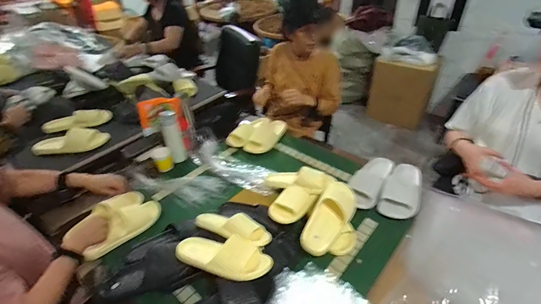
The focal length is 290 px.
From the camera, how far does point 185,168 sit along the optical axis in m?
1.18

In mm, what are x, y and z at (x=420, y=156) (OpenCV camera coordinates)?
(1141, 37, 2201)

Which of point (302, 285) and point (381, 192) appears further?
point (381, 192)

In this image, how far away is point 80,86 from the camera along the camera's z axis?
4.500 feet

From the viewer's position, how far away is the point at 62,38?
5.931 ft

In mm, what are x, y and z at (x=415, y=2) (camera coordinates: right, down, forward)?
(1002, -1027, 1994)

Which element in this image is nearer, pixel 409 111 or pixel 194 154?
pixel 194 154

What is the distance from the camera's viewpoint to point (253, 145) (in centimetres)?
120.9

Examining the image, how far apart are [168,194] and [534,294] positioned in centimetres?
110.8

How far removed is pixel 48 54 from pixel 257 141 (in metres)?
1.35

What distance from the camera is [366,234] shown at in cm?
85.8

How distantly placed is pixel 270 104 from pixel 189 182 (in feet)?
2.30

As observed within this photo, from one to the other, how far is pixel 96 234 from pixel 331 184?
701mm

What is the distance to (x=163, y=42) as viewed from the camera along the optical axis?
5.836 feet

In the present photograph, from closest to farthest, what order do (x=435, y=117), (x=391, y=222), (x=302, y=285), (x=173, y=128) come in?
(x=302, y=285)
(x=391, y=222)
(x=173, y=128)
(x=435, y=117)

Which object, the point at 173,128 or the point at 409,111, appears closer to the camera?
the point at 173,128

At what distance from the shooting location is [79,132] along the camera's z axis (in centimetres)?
112.7

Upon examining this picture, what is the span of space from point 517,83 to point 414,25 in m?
1.27

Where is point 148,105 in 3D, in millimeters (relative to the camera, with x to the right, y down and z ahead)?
(-487, -186, 1152)

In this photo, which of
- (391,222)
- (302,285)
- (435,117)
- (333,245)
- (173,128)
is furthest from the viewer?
(435,117)

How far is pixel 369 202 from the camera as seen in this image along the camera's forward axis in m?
0.93

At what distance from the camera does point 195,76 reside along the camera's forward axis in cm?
163.1

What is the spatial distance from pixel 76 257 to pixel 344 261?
2.405 ft
